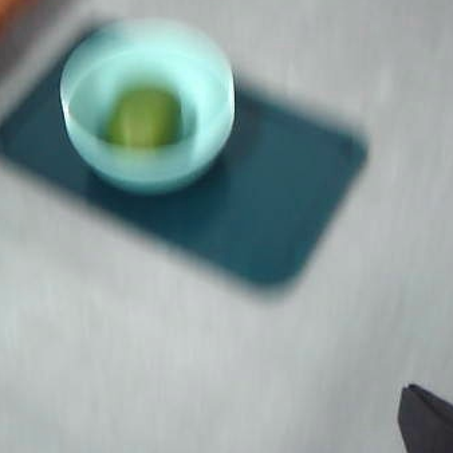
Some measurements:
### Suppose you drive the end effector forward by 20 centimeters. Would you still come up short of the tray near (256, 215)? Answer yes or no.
yes

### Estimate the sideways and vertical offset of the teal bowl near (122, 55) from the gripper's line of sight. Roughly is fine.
left: 4 centimeters, then up: 5 centimeters

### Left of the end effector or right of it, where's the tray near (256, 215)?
right

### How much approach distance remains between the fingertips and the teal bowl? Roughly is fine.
36 centimeters

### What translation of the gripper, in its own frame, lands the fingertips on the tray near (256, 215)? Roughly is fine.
right: 6 centimeters, then down: 6 centimeters, then forward: 32 centimeters

